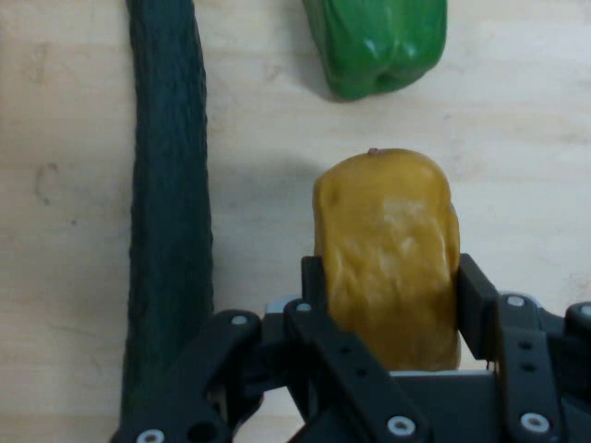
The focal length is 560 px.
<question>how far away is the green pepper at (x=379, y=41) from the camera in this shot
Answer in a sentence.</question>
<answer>In camera coordinates, the green pepper at (x=379, y=41) has a depth of 27.3 cm.</answer>
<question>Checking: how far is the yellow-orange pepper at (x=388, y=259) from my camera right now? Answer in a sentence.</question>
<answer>The camera depth at the yellow-orange pepper at (x=388, y=259) is 17.8 cm.</answer>
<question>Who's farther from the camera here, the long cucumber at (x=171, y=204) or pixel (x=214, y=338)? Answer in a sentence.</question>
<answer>Between the long cucumber at (x=171, y=204) and pixel (x=214, y=338), the one lying at greater depth is the long cucumber at (x=171, y=204).</answer>
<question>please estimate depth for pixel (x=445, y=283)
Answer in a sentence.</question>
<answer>The distance between the lens and pixel (x=445, y=283) is 17.8 cm.</answer>
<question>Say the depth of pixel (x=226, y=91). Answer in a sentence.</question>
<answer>The camera is separated from pixel (x=226, y=91) by 31.7 cm.</answer>
